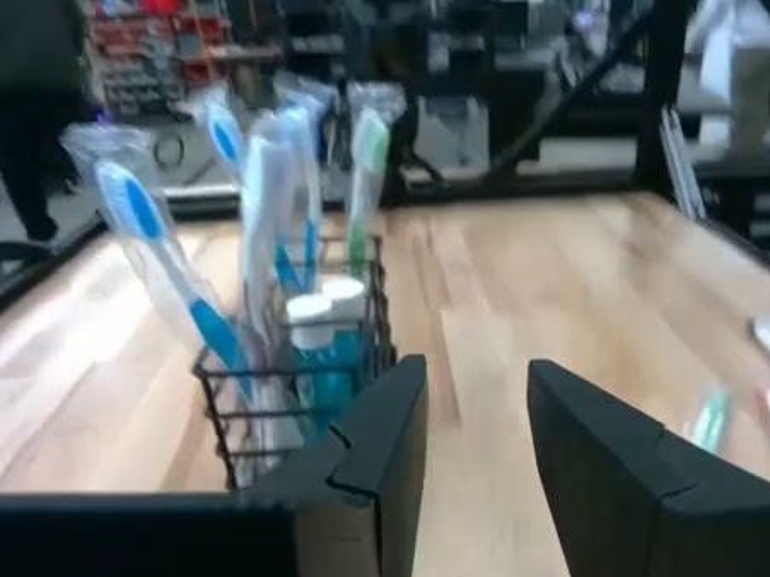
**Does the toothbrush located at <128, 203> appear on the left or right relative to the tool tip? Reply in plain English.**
With respect to the fingers, the toothbrush located at <128, 203> is located on the left.

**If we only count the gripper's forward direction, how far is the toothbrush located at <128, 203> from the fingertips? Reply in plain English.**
The approach-axis offset between the TCP and the toothbrush located at <128, 203> is 10.2 centimeters.

